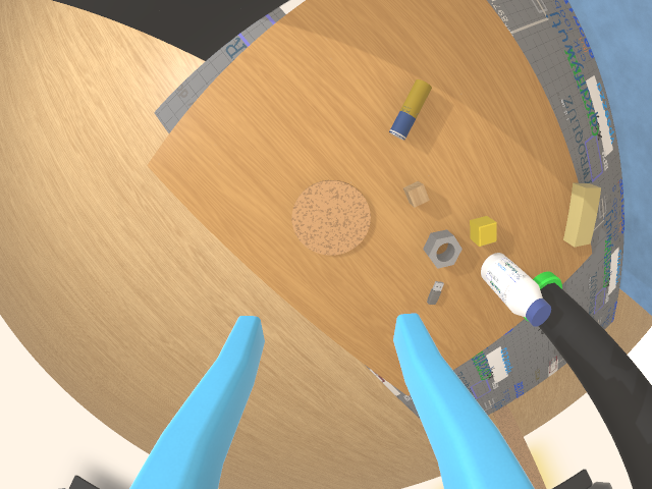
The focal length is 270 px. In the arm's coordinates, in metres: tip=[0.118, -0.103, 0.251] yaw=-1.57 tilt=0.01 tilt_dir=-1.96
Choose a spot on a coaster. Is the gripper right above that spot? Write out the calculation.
Coaster: at (331, 217)
Spot straight below the gripper: (325, 201)
Offset right in the picture ≈ 0.007 m
Offset up in the picture ≈ -0.019 m
Picture right, in the arm's axes = (cos(yaw), sin(yaw)) = (cos(-1.57), sin(-1.57)) = (0.001, -1.000)
Picture up, in the arm's axes = (-sin(yaw), cos(yaw)) = (1.000, 0.001)
Move = offset right × picture right + offset up × picture up = 0.007 × (0.001, -1.000) + (-0.019) × (1.000, 0.001) = (-0.019, -0.007) m
New position = tip + move = (0.118, -0.103) + (-0.019, -0.007) = (0.099, -0.110) m
Length of the move = √((-0.019)² + (-0.007)²) = 0.02025 m
Lined up (within 0.02 m)? 0.02025 ≥ 0.02, so no
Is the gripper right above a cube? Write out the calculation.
Cube: at (416, 194)
Spot straight below the gripper: (325, 201)
Offset right in the picture ≈ 0.095 m
Offset up in the picture ≈ 0.011 m
Picture right, in the arm's axes = (cos(yaw), sin(yaw)) = (cos(-1.57), sin(-1.57)) = (0.001, -1.000)
Picture up, in the arm's axes = (-sin(yaw), cos(yaw)) = (1.000, 0.001)
Move = offset right × picture right + offset up × picture up = 0.095 × (0.001, -1.000) + 0.011 × (1.000, 0.001) = (0.011, -0.095) m
New position = tip + move = (0.118, -0.103) + (0.011, -0.095) = (0.129, -0.198) m
Length of the move = √(0.011² + (-0.095)²) = 0.096 m
Lined up (within 0.02 m)? 0.096 ≥ 0.02, so no
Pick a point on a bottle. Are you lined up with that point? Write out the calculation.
Bottle: at (515, 288)
Spot straight below the gripper: (325, 201)
Offset right in the picture ≈ 0.217 m
Offset up in the picture ≈ -0.080 m
Picture right, in the arm's axes = (cos(yaw), sin(yaw)) = (cos(-1.57), sin(-1.57)) = (0.001, -1.000)
Picture up, in the arm's axes = (-sin(yaw), cos(yaw)) = (1.000, 0.001)
Move = offset right × picture right + offset up × picture up = 0.217 × (0.001, -1.000) + (-0.080) × (1.000, 0.001) = (-0.080, -0.217) m
New position = tip + move = (0.118, -0.103) + (-0.080, -0.217) = (0.038, -0.320) m
Length of the move = √((-0.080)² + (-0.217)²) = 0.231 m
Lined up (within 0.02 m)? 0.231 ≥ 0.02, so no
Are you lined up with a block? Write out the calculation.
Block: at (483, 230)
Spot straight below the gripper: (325, 201)
Offset right in the picture ≈ 0.183 m
Offset up in the picture ≈ -0.028 m
Picture right, in the arm's axes = (cos(yaw), sin(yaw)) = (cos(-1.57), sin(-1.57)) = (0.001, -1.000)
Picture up, in the arm's axes = (-sin(yaw), cos(yaw)) = (1.000, 0.001)
Move = offset right × picture right + offset up × picture up = 0.183 × (0.001, -1.000) + (-0.028) × (1.000, 0.001) = (-0.028, -0.183) m
New position = tip + move = (0.118, -0.103) + (-0.028, -0.183) = (0.090, -0.286) m
Length of the move = √((-0.028)² + (-0.183)²) = 0.185 m
Lined up (within 0.02 m)? 0.185 ≥ 0.02, so no
